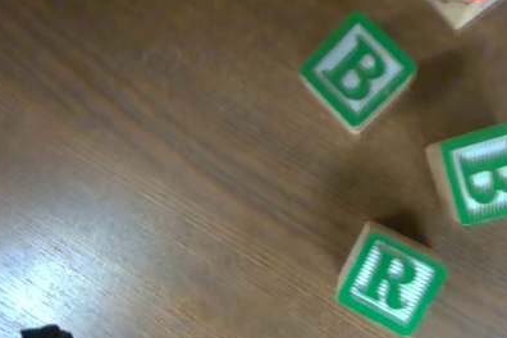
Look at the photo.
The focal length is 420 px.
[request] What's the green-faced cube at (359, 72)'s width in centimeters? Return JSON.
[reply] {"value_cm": 3.1}
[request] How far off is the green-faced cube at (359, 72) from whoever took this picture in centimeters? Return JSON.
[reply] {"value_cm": 14.5}
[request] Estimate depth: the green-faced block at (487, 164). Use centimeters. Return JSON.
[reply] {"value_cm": 13.9}
